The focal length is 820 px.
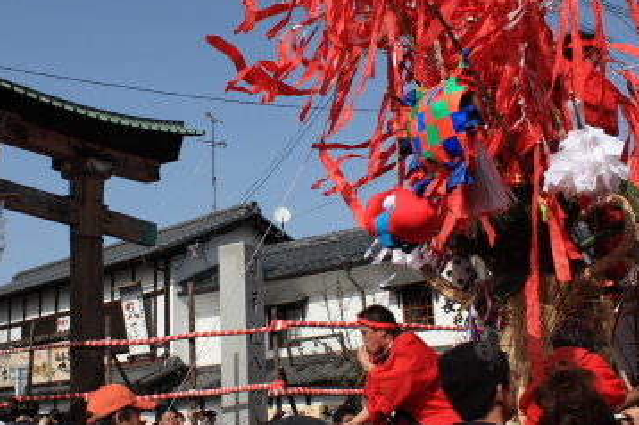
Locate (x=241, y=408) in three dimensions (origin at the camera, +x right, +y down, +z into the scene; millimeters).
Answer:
(-741, 1853, 7819)

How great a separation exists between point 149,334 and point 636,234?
20545mm

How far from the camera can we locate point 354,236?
23504 millimetres

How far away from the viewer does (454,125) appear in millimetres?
3689

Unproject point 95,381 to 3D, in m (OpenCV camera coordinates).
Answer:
(-2.73, 2.06, 9.89)

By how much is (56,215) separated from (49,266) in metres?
24.8

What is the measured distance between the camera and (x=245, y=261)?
334 inches

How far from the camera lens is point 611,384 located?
3371 mm

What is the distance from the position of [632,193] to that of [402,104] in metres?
1.18

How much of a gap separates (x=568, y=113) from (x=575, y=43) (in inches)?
13.4

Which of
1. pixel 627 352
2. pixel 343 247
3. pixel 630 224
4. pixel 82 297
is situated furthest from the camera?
pixel 343 247

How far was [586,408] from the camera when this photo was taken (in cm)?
221

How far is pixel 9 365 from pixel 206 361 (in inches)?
218

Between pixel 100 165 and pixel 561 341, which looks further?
pixel 100 165

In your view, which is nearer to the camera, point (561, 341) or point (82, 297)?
point (561, 341)

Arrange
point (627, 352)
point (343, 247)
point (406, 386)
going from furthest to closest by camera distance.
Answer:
point (343, 247)
point (627, 352)
point (406, 386)

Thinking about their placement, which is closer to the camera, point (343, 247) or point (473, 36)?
point (473, 36)

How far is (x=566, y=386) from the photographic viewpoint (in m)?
2.27

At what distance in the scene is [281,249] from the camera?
2502 cm

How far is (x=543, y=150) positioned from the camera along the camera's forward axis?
13.2 ft

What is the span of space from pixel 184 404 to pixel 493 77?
734 inches

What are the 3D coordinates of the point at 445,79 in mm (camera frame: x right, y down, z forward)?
(592, -631, 3949)

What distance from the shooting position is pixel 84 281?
1019 centimetres
